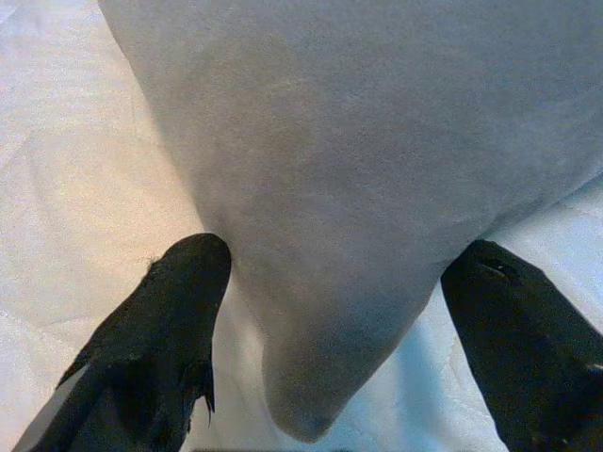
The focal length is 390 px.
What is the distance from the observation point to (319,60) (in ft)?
0.241

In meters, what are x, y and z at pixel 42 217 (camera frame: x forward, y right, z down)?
(0.176, -0.119, -0.005)

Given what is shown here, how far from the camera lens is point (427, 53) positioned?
7.2 cm

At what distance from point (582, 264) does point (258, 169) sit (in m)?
0.146

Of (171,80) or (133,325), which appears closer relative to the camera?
(133,325)

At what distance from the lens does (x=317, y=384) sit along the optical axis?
98 millimetres

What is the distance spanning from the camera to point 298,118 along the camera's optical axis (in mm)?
76

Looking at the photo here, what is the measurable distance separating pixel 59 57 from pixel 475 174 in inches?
9.70

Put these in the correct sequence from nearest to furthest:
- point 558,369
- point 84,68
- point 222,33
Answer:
1. point 558,369
2. point 222,33
3. point 84,68

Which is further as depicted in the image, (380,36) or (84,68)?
(84,68)

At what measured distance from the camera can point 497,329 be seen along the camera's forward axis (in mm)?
76

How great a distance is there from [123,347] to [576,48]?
0.333 ft

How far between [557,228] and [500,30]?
119 millimetres

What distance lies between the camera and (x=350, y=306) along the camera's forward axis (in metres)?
0.081

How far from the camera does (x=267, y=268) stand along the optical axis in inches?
3.58

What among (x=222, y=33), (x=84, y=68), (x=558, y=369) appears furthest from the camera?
(x=84, y=68)

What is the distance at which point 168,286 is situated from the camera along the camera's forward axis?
0.072 meters

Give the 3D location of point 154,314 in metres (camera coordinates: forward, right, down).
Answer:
(0.066, -0.025, 0.015)

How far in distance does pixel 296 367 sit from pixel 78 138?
0.559 feet

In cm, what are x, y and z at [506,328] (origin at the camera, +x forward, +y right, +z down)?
(7.3, 3.8, 1.9)

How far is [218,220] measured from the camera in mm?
100

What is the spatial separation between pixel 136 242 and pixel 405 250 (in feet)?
0.422
